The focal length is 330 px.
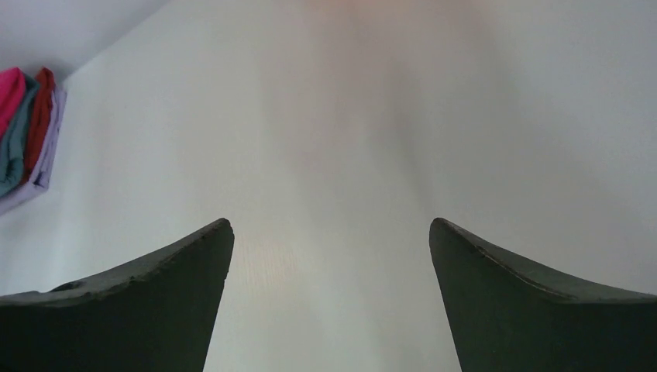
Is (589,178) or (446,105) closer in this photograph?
(589,178)

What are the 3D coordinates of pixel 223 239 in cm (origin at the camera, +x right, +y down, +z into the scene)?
(-4.5, 2.2, 13.8)

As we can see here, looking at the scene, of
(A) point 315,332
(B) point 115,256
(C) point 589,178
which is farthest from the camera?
(B) point 115,256

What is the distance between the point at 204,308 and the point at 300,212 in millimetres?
205

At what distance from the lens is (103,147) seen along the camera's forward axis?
0.514 m

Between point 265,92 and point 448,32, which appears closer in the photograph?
point 448,32

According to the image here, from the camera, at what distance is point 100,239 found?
0.448 meters

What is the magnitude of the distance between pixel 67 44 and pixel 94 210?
1.146 feet

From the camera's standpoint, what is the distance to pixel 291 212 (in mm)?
325

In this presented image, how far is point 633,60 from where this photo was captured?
235mm

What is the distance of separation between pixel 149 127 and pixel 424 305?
43.5cm

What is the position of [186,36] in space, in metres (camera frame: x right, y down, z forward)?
(-0.221, -0.230, 0.505)

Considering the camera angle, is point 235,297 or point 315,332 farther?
point 235,297

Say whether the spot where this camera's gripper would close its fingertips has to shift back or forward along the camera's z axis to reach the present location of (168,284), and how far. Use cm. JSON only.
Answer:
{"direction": "back", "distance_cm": 5.7}

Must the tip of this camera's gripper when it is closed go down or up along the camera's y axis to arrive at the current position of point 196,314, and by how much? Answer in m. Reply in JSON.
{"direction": "down", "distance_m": 0.025}

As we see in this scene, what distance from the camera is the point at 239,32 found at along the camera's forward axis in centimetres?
44.8

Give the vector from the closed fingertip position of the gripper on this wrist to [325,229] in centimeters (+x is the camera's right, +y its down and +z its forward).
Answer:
(-0.4, 2.1, 15.4)

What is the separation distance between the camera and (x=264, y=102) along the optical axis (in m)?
0.386

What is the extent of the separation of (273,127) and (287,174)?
0.207 feet

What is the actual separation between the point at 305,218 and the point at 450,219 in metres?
0.130

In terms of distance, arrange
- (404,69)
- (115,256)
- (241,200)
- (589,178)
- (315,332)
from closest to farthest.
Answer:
1. (589,178)
2. (315,332)
3. (404,69)
4. (241,200)
5. (115,256)

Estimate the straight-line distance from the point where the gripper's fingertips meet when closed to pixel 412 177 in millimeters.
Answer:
151

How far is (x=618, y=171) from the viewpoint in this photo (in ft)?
0.720

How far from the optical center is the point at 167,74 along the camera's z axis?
49.6 cm

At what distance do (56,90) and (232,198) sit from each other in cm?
53.1

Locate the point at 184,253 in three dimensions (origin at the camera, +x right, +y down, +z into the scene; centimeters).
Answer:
(-4.6, 2.1, 10.2)

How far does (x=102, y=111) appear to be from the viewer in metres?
0.550
